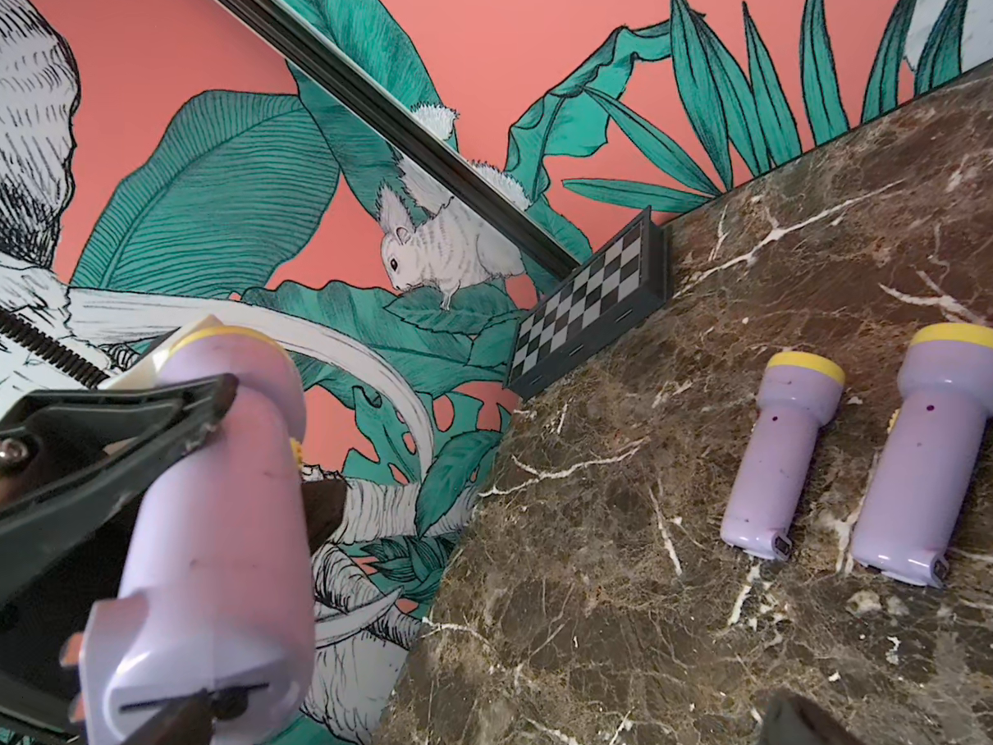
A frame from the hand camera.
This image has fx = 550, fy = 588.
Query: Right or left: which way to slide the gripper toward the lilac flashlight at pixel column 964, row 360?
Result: I'm going with right.
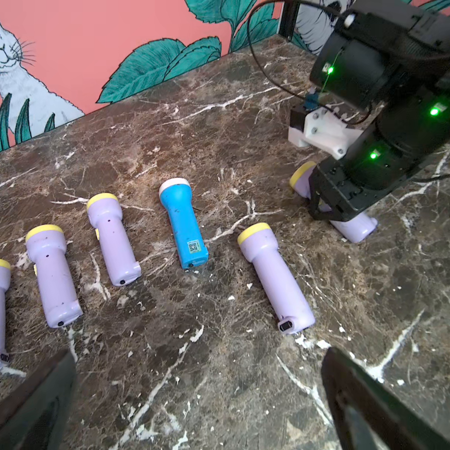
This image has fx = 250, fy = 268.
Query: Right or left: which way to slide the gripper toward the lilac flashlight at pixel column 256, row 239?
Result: I'm going with right.
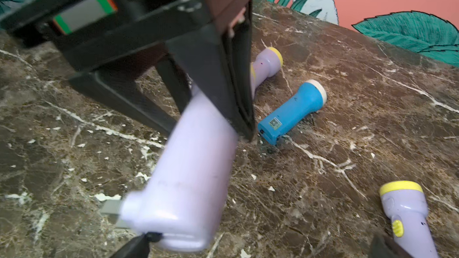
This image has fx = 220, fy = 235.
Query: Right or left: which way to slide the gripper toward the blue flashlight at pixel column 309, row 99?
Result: I'm going with right.
